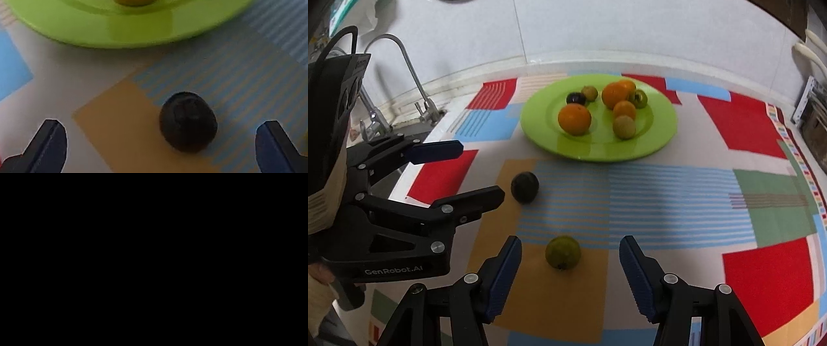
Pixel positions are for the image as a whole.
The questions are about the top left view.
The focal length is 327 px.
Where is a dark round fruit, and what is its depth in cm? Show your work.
Location: (187, 120)
Endpoints: (167, 142), (207, 103)
Span in pixels = √((207 − 167)² + (142 − 103)²) = 56 px
True span ≈ 2.7 cm
Depth = focal length × true span / span in pixels = 327 × 2.7 / 56 = 15.8 cm
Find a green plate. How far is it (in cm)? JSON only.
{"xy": [58, 4], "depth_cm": 21.9}
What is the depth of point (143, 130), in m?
0.171
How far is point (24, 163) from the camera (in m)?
0.085
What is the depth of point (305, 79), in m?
0.185
